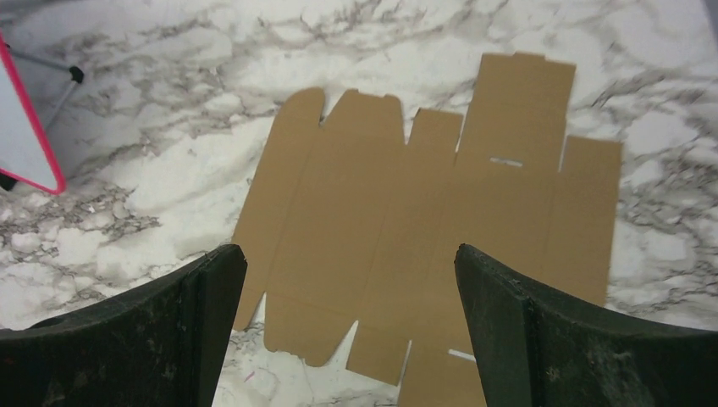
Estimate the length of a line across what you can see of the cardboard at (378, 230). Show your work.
Physical span ~ 34.3 cm
Edges: (235, 230), (612, 230)
Apparent span = 612 - 235 = 377 px
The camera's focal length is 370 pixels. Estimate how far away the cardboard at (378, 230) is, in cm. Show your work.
Depth = focal length * physical span / apparent span = 370 * 34.3 / 377 = 33.7 cm
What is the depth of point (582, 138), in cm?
33.4
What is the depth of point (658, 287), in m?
0.29
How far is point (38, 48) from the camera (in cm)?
48.6
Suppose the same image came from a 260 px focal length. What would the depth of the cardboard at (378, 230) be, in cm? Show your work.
Depth = focal length * physical span / apparent span = 260 * 34.3 / 377 = 23.7 cm
